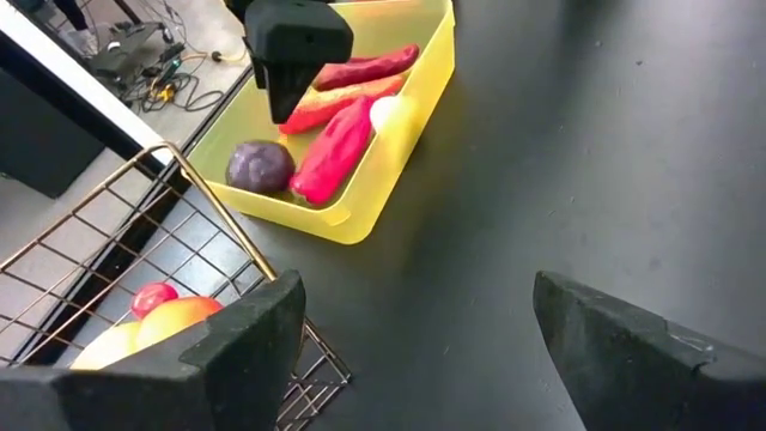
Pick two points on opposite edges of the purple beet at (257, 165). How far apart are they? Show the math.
Actual span ≈ 5.6 cm
Opposite edges: (231, 158), (291, 175)
Span in pixels = √((291 - 231)² + (175 - 158)²) = 62 px
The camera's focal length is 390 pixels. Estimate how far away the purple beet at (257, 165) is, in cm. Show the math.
Depth = focal length · actual span / span in pixels = 390 · 5.6 / 62 = 35.2 cm
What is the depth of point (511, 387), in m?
0.24
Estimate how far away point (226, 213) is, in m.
0.22
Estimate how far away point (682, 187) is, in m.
0.27
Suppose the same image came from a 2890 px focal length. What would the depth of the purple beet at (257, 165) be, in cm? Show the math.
Depth = focal length · actual span / span in pixels = 2890 · 5.6 / 62 = 261.0 cm
